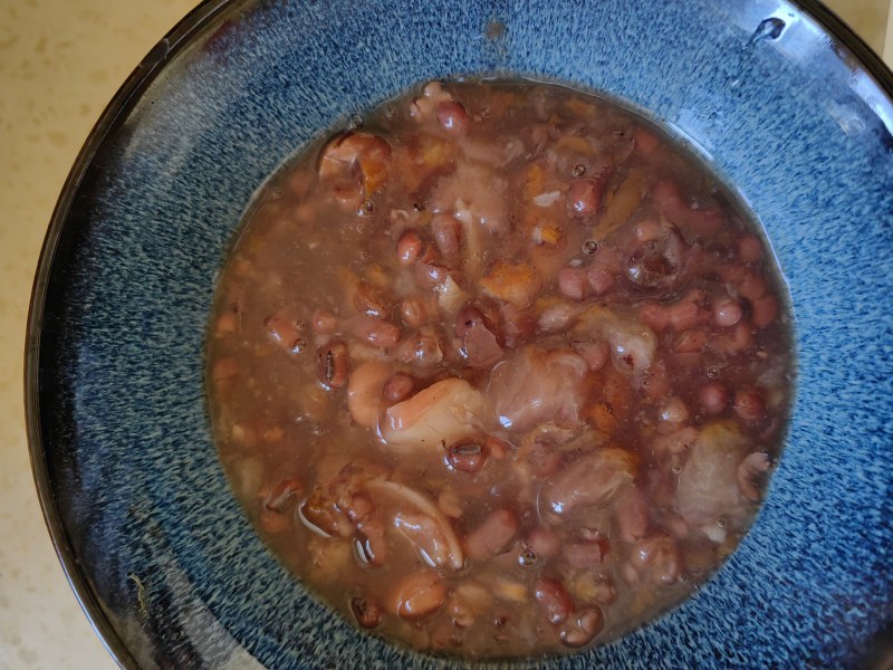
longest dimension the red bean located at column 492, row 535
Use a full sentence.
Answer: In real life, the red bean located at column 492, row 535 is about 0.6 inches long.
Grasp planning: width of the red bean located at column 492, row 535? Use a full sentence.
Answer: For the red bean located at column 492, row 535, the width is 0.3 inches.
